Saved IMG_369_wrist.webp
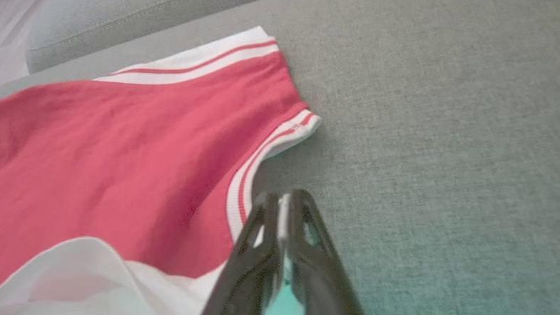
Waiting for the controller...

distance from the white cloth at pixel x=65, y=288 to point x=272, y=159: 10.3 cm
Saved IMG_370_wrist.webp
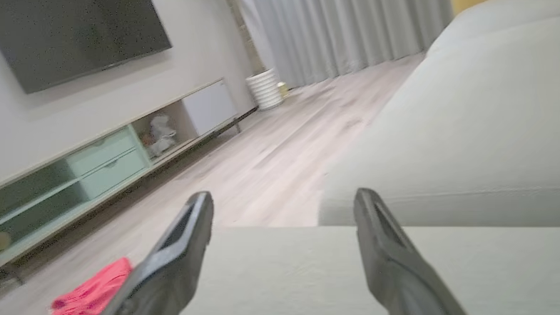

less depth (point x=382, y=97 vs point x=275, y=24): point x=382, y=97
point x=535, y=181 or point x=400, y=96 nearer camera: point x=535, y=181
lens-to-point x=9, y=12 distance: 207.1 cm
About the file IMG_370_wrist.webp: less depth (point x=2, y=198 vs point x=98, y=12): point x=2, y=198
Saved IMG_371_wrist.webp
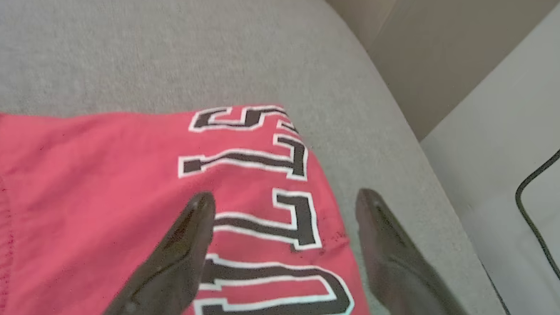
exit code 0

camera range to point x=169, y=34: 23.9 cm
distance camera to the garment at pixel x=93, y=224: 13.8 cm
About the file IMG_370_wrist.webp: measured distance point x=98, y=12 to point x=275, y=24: 214.2 cm
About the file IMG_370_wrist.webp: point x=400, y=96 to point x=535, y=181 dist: 55.9 cm
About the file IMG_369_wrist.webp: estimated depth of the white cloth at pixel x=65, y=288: 12.5 cm
